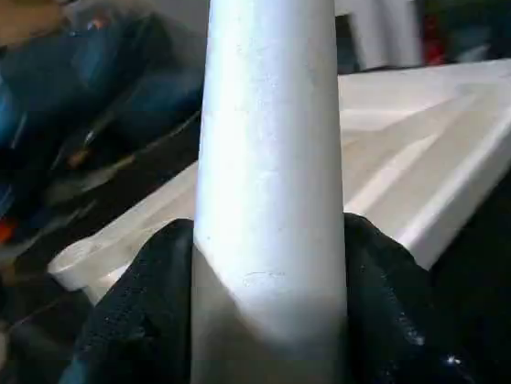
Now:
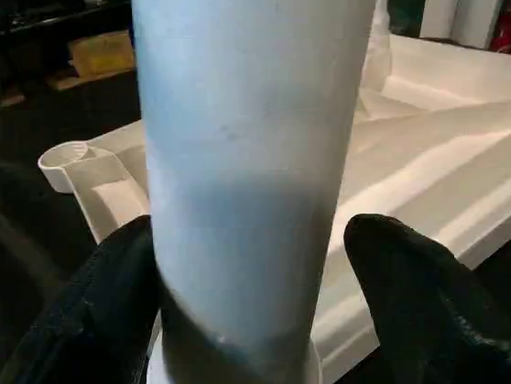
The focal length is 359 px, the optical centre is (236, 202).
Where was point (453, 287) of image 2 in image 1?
on the gripper
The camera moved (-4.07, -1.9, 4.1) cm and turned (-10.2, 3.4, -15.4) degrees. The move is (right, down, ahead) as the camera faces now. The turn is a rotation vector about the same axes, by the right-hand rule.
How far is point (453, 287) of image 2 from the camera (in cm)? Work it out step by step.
Match in image 1: it moves with the camera, so can't triangulate
Estimated depth ≈ 6.3 cm
